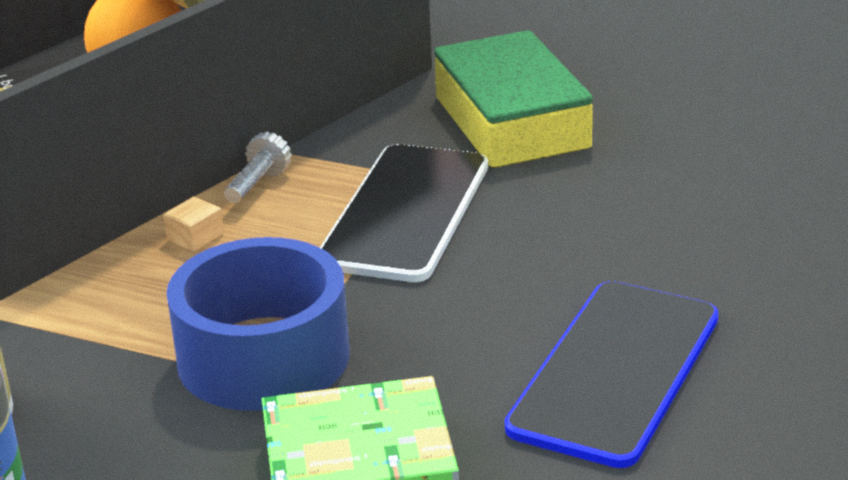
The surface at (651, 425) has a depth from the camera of 0.828 m.
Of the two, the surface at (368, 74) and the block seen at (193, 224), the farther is the surface at (368, 74).
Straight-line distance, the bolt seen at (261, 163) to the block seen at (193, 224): 0.080 m.
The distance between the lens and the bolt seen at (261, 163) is 1.048 m.
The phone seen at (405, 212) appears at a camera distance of 1.010 m.
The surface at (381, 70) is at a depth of 1.152 m.
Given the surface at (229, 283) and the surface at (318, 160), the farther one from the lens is the surface at (318, 160).
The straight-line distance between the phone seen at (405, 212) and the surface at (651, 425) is 0.247 m.
